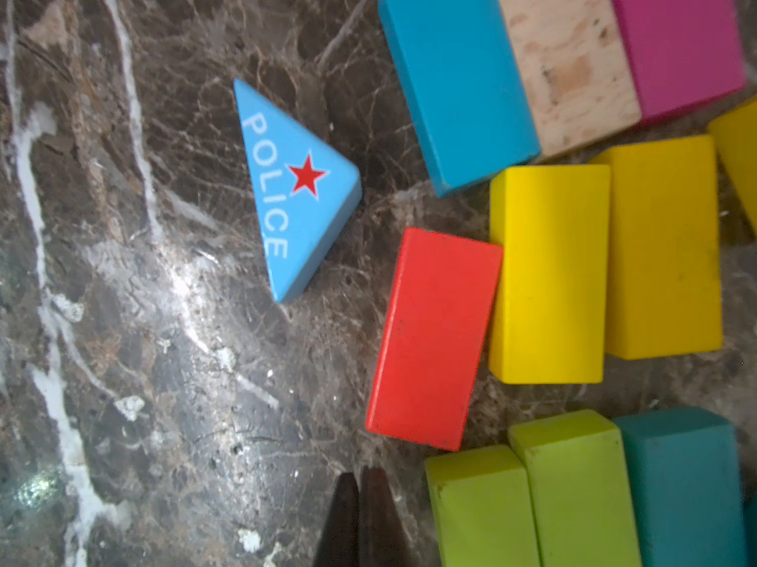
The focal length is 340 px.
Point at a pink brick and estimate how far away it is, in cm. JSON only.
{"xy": [680, 36], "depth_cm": 9.3}
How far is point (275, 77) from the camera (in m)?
0.111
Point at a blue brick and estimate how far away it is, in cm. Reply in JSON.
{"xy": [448, 38], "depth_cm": 9.6}
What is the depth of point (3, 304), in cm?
12.0
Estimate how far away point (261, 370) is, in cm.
11.9
